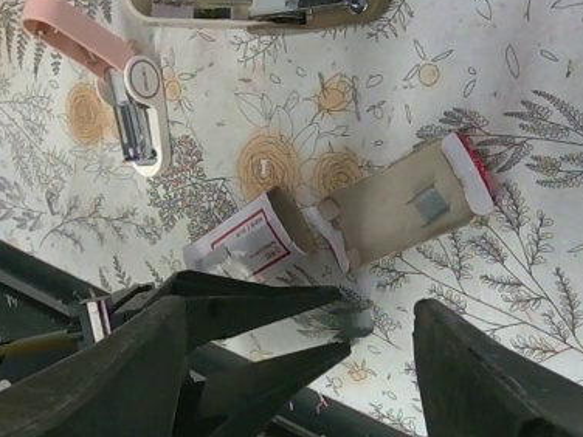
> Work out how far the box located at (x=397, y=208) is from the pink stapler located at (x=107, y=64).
17.4 cm
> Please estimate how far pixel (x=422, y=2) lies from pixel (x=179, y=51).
14.2 cm
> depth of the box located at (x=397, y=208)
27.4 cm
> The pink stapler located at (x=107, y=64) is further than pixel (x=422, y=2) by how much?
7.4 cm
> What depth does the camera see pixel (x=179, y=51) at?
33.5 cm
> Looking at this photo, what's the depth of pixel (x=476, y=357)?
9.9 cm
